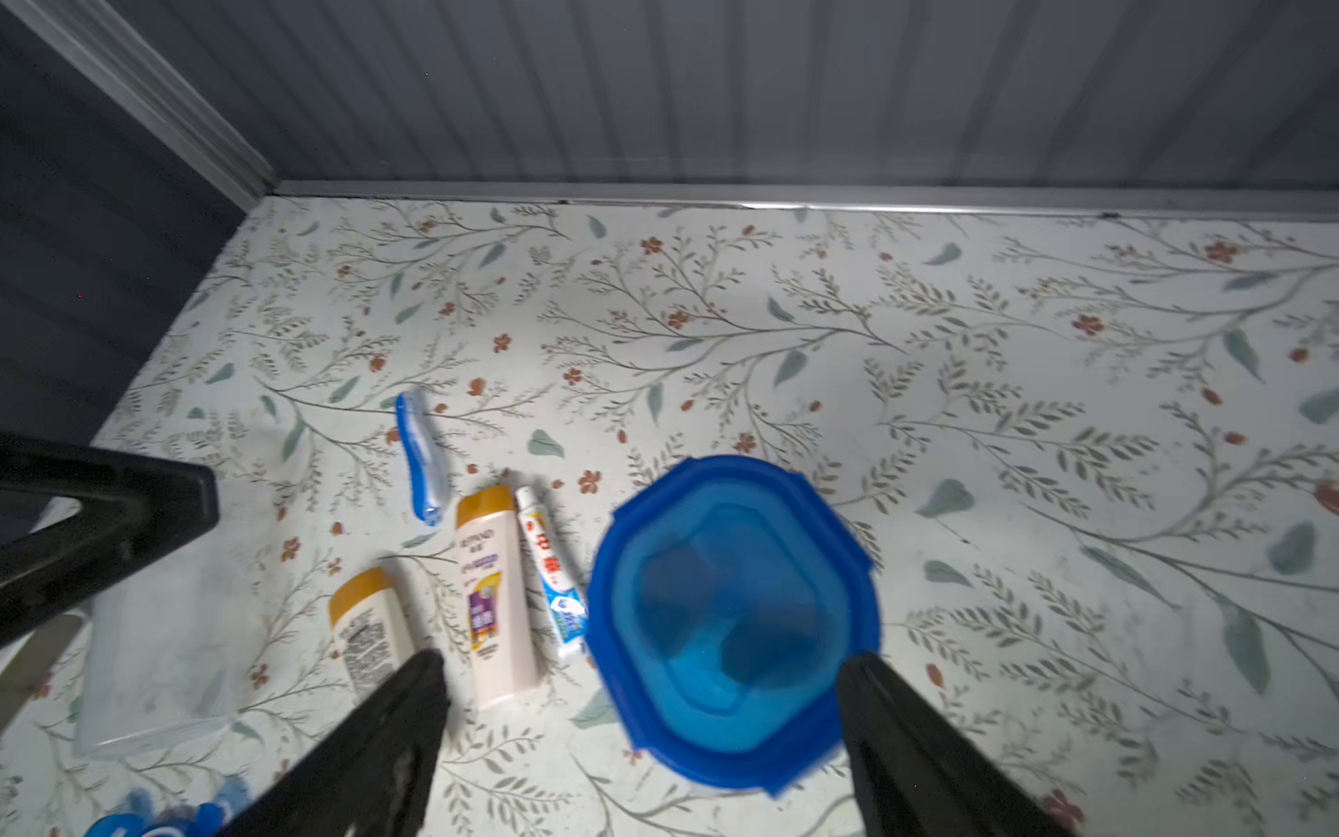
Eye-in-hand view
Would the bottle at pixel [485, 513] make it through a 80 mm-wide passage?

Yes.

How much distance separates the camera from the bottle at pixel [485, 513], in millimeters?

Looks like 308 mm.

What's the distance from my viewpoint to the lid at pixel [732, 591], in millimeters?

Its depth is about 144 mm.

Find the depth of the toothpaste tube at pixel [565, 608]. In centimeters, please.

About 28.7 cm.

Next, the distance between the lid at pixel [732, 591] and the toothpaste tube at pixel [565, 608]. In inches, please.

About 6.8 in apart.

